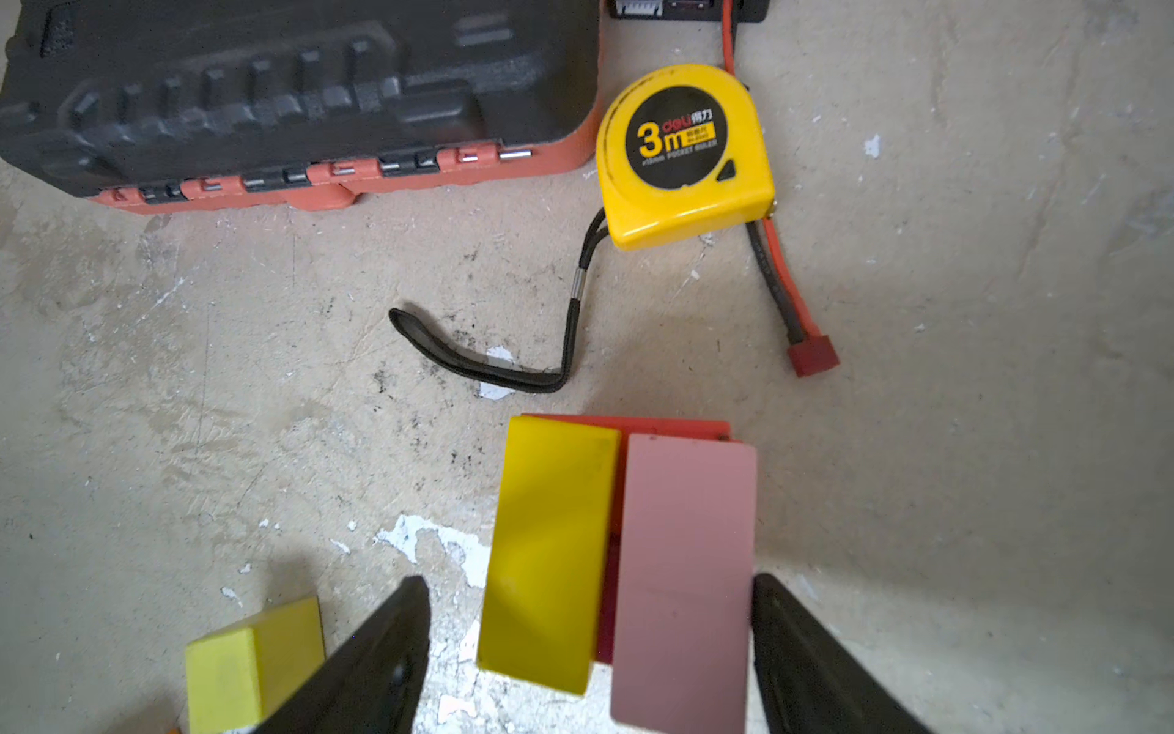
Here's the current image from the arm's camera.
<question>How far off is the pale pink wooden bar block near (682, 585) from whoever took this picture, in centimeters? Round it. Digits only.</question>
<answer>9</answer>
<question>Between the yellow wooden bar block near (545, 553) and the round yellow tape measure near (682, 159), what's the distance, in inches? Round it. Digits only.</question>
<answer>5</answer>
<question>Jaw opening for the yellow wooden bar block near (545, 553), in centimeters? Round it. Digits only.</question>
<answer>3</answer>
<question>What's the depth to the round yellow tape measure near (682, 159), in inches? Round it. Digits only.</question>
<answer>6</answer>
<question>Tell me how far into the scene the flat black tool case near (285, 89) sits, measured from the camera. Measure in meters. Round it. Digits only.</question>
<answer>0.14</answer>
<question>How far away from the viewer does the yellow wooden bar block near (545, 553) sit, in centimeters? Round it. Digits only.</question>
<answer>10</answer>
